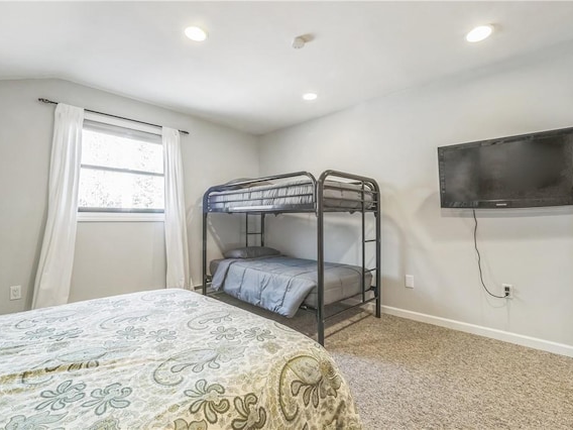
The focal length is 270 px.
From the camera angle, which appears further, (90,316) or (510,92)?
(510,92)

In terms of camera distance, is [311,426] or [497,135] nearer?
[311,426]

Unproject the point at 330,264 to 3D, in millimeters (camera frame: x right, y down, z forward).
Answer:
(487, 554, 3039)

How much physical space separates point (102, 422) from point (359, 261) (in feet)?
9.36

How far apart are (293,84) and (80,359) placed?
2.64m

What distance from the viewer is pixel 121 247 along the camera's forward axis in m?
2.95

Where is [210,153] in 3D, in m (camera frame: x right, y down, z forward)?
(-1.06, -0.85, 3.77)

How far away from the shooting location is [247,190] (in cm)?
301

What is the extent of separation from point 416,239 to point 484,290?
698 millimetres

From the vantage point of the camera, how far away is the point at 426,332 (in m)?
2.48

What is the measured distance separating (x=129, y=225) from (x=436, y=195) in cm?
322

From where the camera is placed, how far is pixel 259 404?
0.74 m

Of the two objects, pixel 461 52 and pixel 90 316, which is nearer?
pixel 90 316

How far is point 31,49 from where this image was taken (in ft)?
6.55

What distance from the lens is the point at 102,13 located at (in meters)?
1.71

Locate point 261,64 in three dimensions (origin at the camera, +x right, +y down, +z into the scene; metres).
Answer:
(-0.21, -1.29, 2.33)

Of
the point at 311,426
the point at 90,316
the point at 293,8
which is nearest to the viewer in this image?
the point at 311,426

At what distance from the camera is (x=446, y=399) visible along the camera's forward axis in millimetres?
1576

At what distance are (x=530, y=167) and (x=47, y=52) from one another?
3.76 m

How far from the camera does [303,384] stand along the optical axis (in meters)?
0.86

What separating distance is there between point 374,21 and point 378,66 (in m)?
0.60

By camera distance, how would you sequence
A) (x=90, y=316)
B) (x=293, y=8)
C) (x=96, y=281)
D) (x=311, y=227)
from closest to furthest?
(x=90, y=316), (x=293, y=8), (x=96, y=281), (x=311, y=227)

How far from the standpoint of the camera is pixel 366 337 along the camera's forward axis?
2408 millimetres
